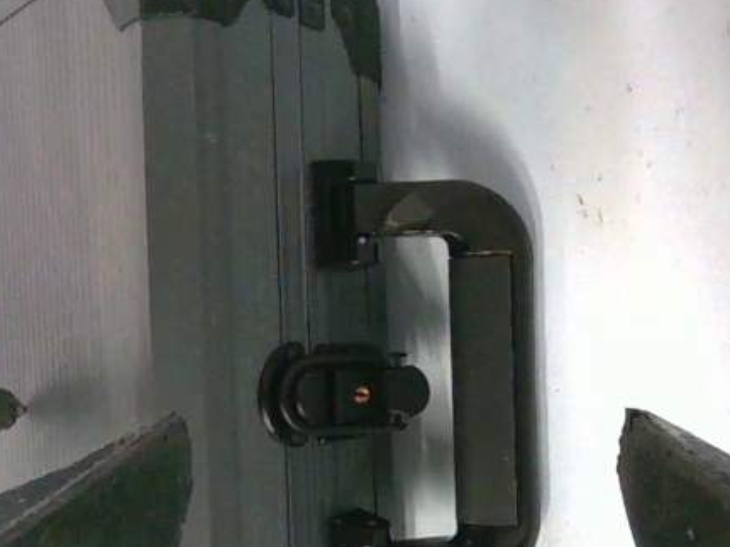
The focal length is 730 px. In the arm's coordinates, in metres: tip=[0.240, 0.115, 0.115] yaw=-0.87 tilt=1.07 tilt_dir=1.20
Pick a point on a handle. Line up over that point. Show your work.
Handle: pixel (495, 341)
Going straight down, the gripper lands at: (619, 398)
Offset right in the image ≈ -0.033 m
Offset up in the image ≈ 0.018 m
Image right, in the arm's axes = (cos(yaw), sin(yaw)) = (cos(-0.87), sin(-0.87)) = (0.645, -0.764)
Image up, in the arm's axes = (-sin(yaw), cos(yaw)) = (0.764, 0.645)
Move = offset right × image right + offset up × image up = -0.033 × (0.645, -0.764) + 0.018 × (0.764, 0.645) = (-0.008, 0.037) m
New position = tip + move = (0.240, 0.115) + (-0.008, 0.037) = (0.232, 0.152) m
Distance to move = √((-0.008)² + 0.037²) = 0.038 m
Lined up already (within 0.02 m)? 0.038 ≥ 0.02, so no
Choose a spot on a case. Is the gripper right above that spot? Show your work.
Case: pixel (70, 224)
Going straight down, the gripper lands at: (619, 398)
Offset right in the image ≈ -0.144 m
Offset up in the image ≈ 0.056 m
Image right, in the arm's axes = (cos(yaw), sin(yaw)) = (cos(-0.87), sin(-0.87)) = (0.645, -0.764)
Image up, in the arm's axes = (-sin(yaw), cos(yaw)) = (0.764, 0.645)
Move = offset right × image right + offset up × image up = -0.144 × (0.645, -0.764) + 0.056 × (0.764, 0.645) = (-0.050, 0.146) m
New position = tip + move = (0.240, 0.115) + (-0.050, 0.146) = (0.190, 0.261) m
Distance to move = √((-0.050)² + 0.146²) = 0.154 m
Lined up (within 0.02 m)? 0.154 ≥ 0.02, so no
